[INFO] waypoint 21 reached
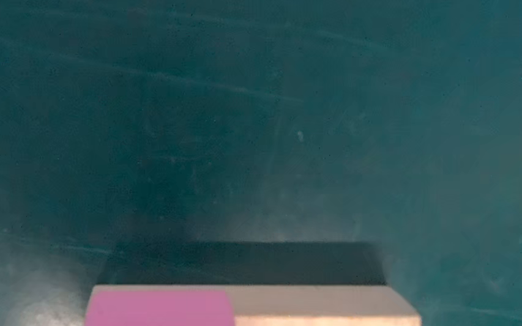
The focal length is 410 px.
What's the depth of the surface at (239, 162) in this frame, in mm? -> ~100 mm
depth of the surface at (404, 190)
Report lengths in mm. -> ~111 mm
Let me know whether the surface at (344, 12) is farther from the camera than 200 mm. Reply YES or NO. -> NO
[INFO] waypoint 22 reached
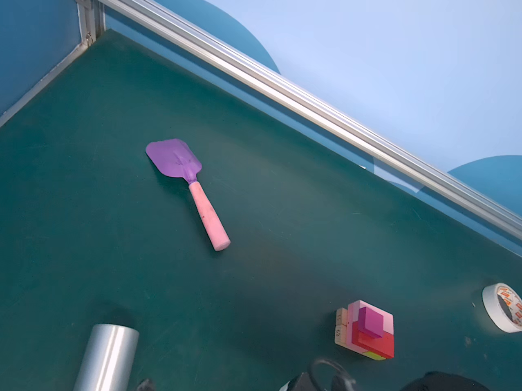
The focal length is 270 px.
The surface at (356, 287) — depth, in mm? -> ~460 mm
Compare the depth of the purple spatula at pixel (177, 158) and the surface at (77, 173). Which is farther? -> The purple spatula at pixel (177, 158)
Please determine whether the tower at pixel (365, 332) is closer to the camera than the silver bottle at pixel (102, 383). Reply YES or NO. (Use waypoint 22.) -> NO
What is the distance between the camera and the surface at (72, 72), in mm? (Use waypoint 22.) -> ~440 mm
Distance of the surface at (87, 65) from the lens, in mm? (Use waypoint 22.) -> ~459 mm
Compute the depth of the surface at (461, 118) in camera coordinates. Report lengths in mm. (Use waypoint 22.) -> ~544 mm
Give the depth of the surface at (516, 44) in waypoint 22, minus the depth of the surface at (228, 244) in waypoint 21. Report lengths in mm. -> 354 mm
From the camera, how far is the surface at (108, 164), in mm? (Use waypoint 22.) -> ~383 mm
